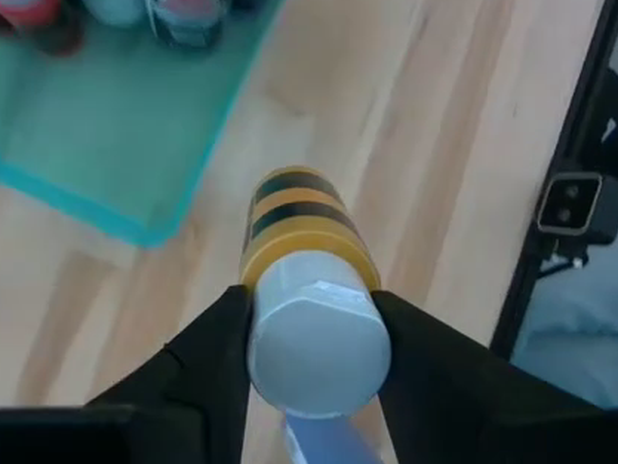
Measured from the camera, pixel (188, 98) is 0.32 m away.
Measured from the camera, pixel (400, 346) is 0.09 m away.
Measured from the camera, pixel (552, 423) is 0.05 m away.
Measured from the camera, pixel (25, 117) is 0.29 m away.
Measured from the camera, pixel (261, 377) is 0.09 m away.
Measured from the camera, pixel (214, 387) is 0.06 m away.
